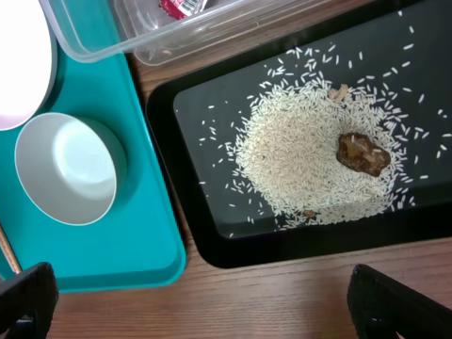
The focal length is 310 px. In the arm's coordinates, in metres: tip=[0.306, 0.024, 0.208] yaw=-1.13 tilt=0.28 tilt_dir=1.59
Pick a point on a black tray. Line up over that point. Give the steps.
Black tray: at (439, 219)
Going straight down, the gripper lands at: (259, 137)
Gap right in the image ≈ 0.156 m
Gap up in the image ≈ -0.058 m
Image right, in the arm's axes = (cos(yaw), sin(yaw)) = (cos(-1.13), sin(-1.13)) = (0.427, -0.904)
Image up, in the arm's axes = (-sin(yaw), cos(yaw)) = (0.904, 0.427)
Move = gap right × image right + gap up × image up = 0.156 × (0.427, -0.904) + (-0.058) × (0.904, 0.427) = (0.014, -0.166) m
New position = tip + move = (0.306, 0.024) + (0.014, -0.166) = (0.320, -0.142) m
Length of the move = √(0.014² + (-0.166)²) = 0.167 m
Lined up to begin with (within 0.02 m)? 0.167 ≥ 0.02, so no
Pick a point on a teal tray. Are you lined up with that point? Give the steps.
Teal tray: at (122, 252)
Going straight down, the gripper lands at: (259, 137)
Gap right in the image ≈ -0.161 m
Gap up in the image ≈ -0.158 m
Image right, in the arm's axes = (cos(yaw), sin(yaw)) = (cos(-1.13), sin(-1.13)) = (0.427, -0.904)
Image up, in the arm's axes = (-sin(yaw), cos(yaw)) = (0.904, 0.427)
Move = gap right × image right + gap up × image up = -0.161 × (0.427, -0.904) + (-0.158) × (0.904, 0.427) = (-0.212, 0.078) m
New position = tip + move = (0.306, 0.024) + (-0.212, 0.078) = (0.094, 0.102) m
Length of the move = √((-0.212)² + 0.078²) = 0.226 m
Lined up (within 0.02 m)? 0.226 ≥ 0.02, so no
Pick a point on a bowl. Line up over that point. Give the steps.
Bowl: at (70, 155)
Going straight down, the gripper lands at: (259, 137)
Gap right in the image ≈ -0.215 m
Gap up in the image ≈ -0.034 m
Image right, in the arm's axes = (cos(yaw), sin(yaw)) = (cos(-1.13), sin(-1.13)) = (0.427, -0.904)
Image up, in the arm's axes = (-sin(yaw), cos(yaw)) = (0.904, 0.427)
Move = gap right × image right + gap up × image up = -0.215 × (0.427, -0.904) + (-0.034) × (0.904, 0.427) = (-0.123, 0.180) m
New position = tip + move = (0.306, 0.024) + (-0.123, 0.180) = (0.183, 0.204) m
Length of the move = √((-0.123)² + 0.180²) = 0.218 m
Lined up to begin with (within 0.02 m)? 0.218 ≥ 0.02, so no
